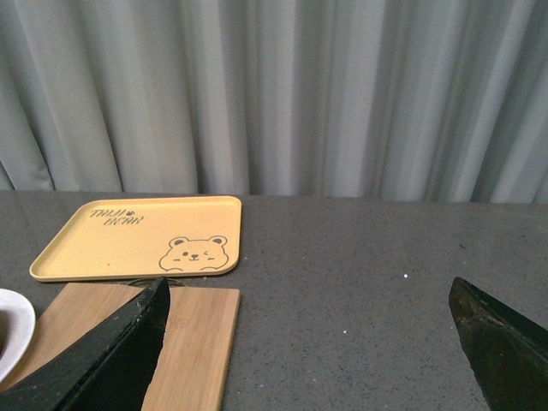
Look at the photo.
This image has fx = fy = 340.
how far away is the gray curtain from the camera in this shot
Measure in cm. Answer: approx. 60.4 centimetres
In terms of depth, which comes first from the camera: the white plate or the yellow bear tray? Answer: the white plate
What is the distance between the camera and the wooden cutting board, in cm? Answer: approx. 33.8 centimetres
